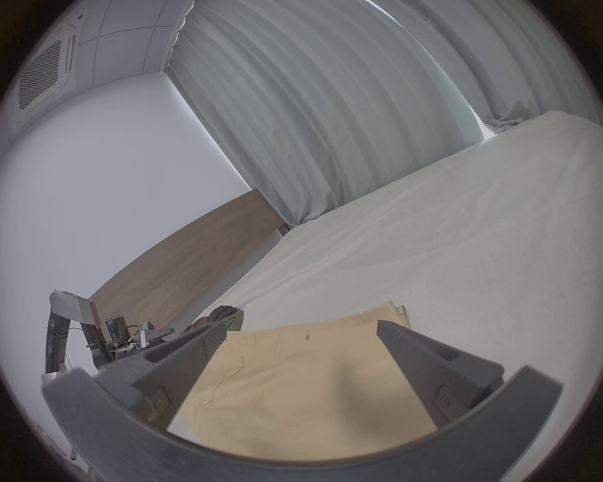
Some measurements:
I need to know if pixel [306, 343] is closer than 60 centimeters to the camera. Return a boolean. True
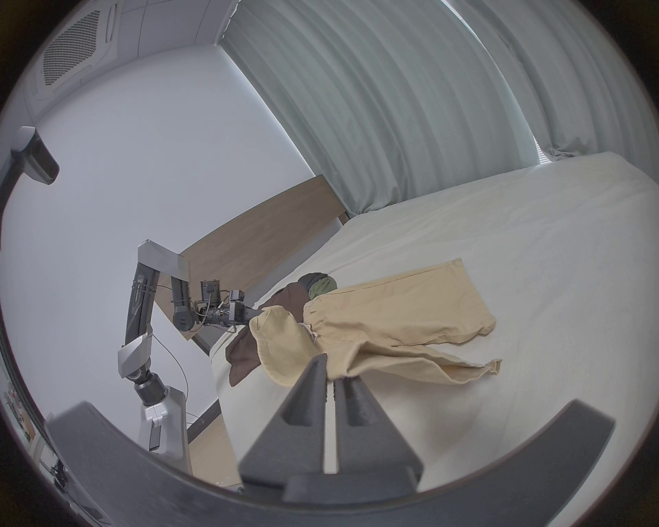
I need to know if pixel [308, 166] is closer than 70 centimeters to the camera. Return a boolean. False
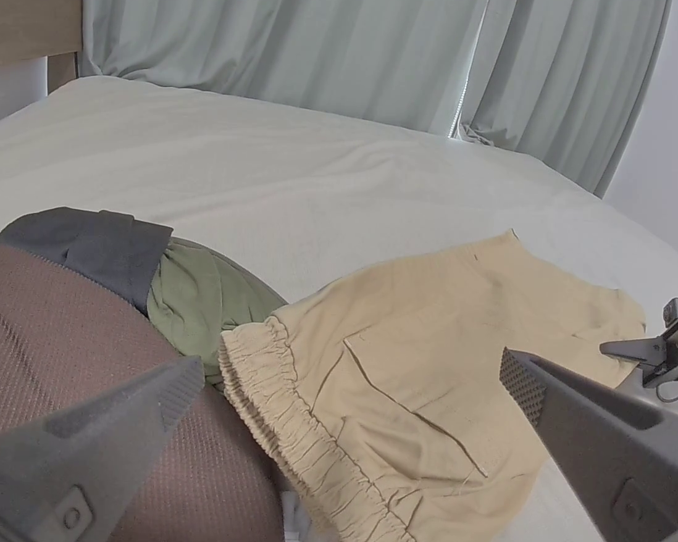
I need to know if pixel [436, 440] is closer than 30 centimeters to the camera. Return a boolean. True
